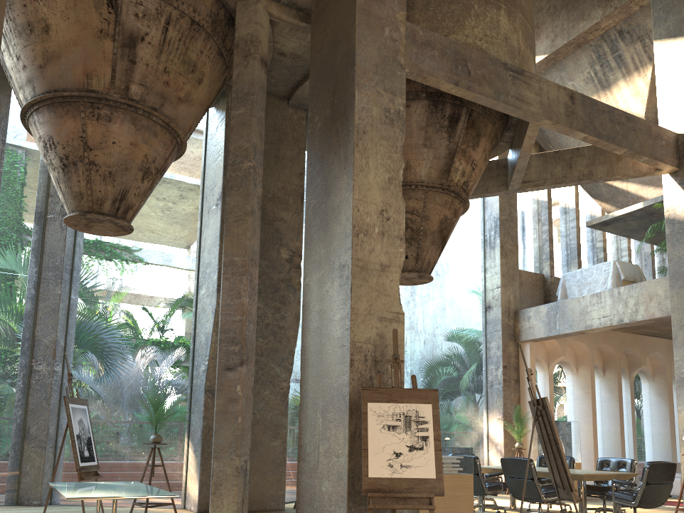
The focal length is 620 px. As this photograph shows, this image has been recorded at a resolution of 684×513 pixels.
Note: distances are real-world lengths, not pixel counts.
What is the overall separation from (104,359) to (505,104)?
33776 millimetres

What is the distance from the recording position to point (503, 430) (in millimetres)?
13191

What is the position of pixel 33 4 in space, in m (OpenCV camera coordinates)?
(-3.41, -2.75, 7.34)

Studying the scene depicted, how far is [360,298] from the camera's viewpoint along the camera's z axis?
19.8ft

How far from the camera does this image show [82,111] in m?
7.45

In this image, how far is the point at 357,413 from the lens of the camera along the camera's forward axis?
570 centimetres

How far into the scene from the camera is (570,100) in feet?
32.0

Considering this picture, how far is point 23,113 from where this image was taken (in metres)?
7.83

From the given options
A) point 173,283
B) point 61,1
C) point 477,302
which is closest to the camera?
point 61,1

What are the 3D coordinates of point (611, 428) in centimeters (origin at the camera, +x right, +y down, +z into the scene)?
(655, 415, 1474)

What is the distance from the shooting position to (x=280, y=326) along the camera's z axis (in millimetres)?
9449

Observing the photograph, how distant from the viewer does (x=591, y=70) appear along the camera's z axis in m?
13.9

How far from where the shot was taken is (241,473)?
649 centimetres

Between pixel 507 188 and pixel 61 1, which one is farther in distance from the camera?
pixel 507 188

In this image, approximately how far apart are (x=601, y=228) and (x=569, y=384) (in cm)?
3876

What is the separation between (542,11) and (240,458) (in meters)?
12.3

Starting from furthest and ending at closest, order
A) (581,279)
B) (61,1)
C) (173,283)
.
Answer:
(173,283), (581,279), (61,1)

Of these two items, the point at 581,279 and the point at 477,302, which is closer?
the point at 581,279

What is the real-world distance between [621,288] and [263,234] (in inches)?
271

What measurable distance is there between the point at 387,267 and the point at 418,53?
3452 millimetres

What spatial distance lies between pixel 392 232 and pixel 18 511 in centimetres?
646

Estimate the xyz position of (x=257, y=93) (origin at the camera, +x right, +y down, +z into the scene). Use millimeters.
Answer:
(-1006, -1905, 7721)

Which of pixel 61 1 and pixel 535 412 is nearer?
pixel 535 412
